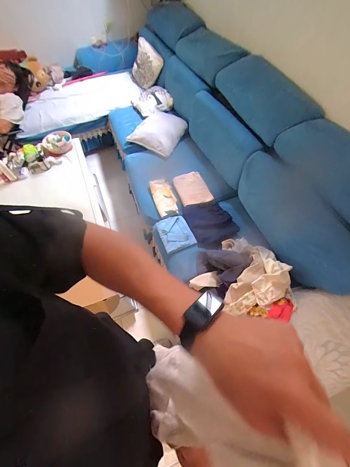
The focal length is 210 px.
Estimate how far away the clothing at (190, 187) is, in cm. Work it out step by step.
Edges: (186, 173), (199, 204)
Actual size ≈ 22.4 cm
Apparent size = √((199 − 186)² + (204 − 173)²) = 34 px
Distance = focal length × actual size ÷ apparent size = 210 × 22.4 ÷ 34 = 138.4 cm
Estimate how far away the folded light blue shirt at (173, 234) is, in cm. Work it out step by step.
Edges: (167, 217), (183, 249)
Actual size ≈ 20.9 cm
Apparent size = √((183 − 167)² + (249 − 217)²) = 36 px
Distance = focal length × actual size ÷ apparent size = 210 × 20.9 ÷ 36 = 121.9 cm
